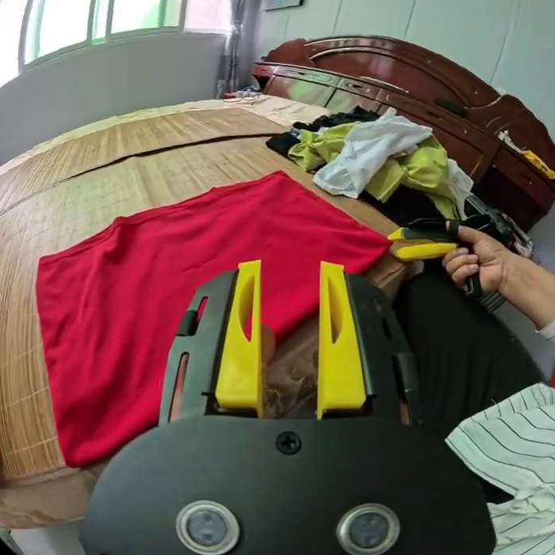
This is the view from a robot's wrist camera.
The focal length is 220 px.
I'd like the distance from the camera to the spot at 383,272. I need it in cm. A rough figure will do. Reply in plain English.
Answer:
The spot at 383,272 sits about 52cm away.
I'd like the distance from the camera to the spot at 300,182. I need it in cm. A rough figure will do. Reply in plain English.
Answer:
The spot at 300,182 sits about 79cm away.
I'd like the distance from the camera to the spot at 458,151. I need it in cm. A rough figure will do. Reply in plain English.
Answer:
The spot at 458,151 sits about 97cm away.
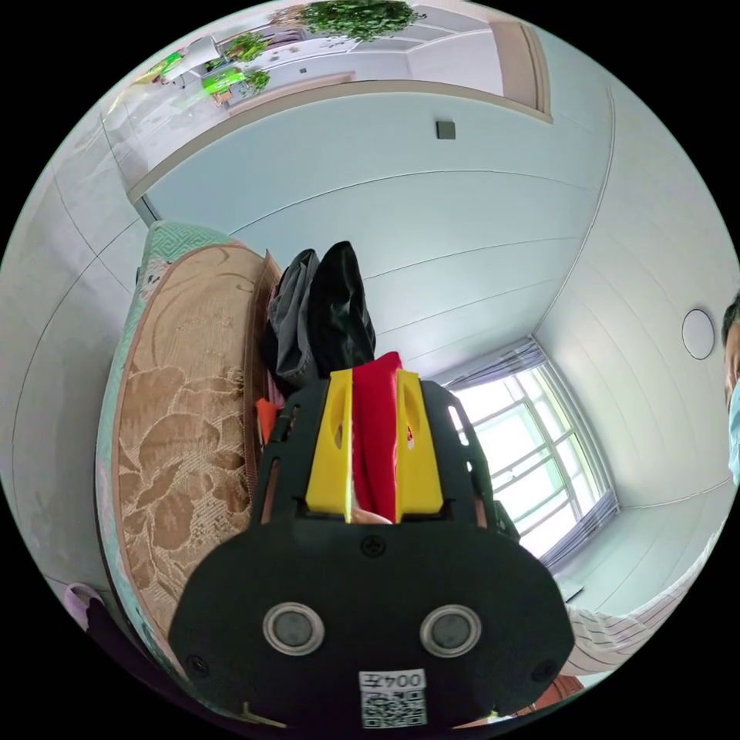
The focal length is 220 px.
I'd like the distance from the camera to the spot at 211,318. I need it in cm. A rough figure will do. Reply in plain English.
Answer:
The spot at 211,318 sits about 37cm away.
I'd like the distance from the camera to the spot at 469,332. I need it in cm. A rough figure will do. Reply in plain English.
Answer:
The spot at 469,332 sits about 332cm away.
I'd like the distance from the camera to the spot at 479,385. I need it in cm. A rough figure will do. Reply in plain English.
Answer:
The spot at 479,385 sits about 363cm away.
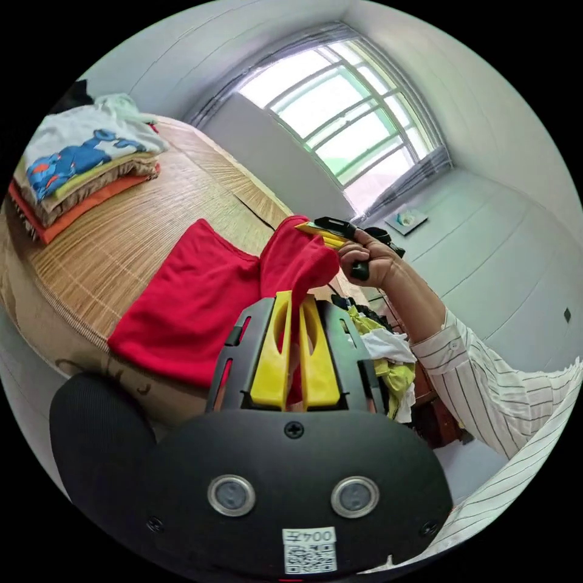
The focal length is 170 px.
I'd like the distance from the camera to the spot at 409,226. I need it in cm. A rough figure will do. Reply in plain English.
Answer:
The spot at 409,226 sits about 263cm away.
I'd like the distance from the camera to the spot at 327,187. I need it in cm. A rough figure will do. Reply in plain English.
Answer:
The spot at 327,187 sits about 287cm away.
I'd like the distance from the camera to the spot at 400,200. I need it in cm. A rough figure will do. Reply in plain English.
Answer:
The spot at 400,200 sits about 296cm away.
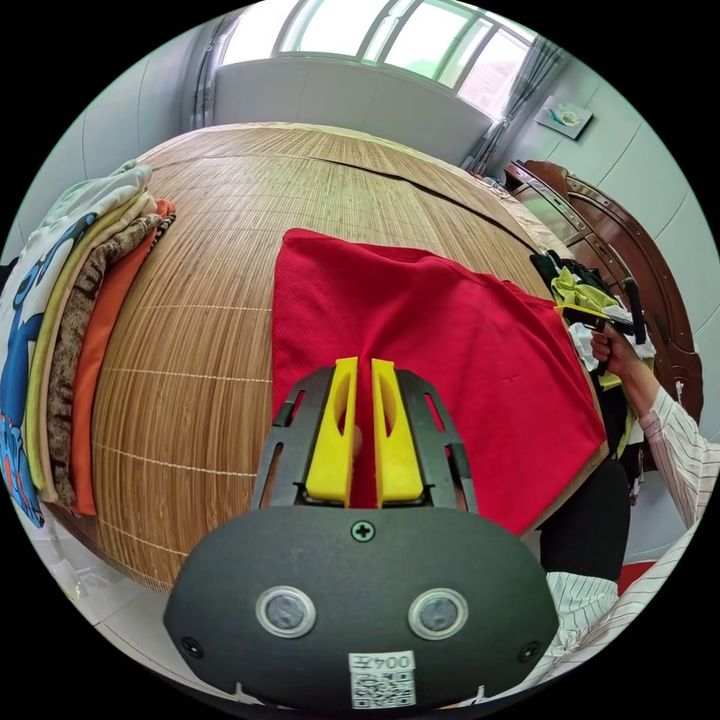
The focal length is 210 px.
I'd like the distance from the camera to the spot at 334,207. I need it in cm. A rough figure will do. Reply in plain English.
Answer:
The spot at 334,207 sits about 40cm away.
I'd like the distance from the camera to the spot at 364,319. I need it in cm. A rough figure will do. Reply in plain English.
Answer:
The spot at 364,319 sits about 27cm away.
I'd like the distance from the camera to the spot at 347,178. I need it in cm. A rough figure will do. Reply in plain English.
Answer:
The spot at 347,178 sits about 50cm away.
